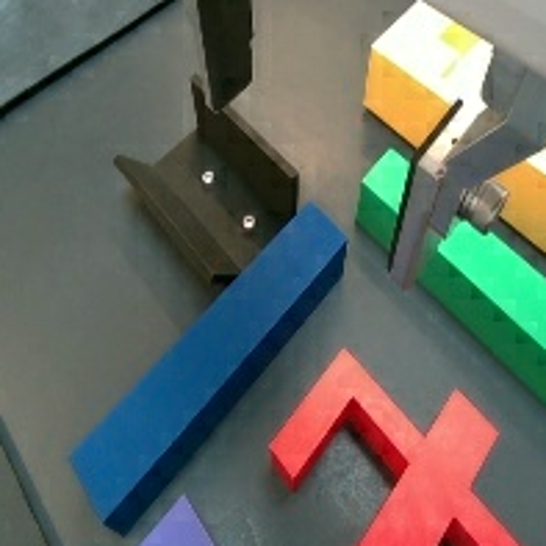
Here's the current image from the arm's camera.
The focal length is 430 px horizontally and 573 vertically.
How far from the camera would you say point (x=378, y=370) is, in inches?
11.9
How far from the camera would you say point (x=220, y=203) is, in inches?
14.0
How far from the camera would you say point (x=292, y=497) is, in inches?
10.7
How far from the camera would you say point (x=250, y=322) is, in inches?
11.0
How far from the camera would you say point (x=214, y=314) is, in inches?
11.1
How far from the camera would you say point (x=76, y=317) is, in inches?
12.8
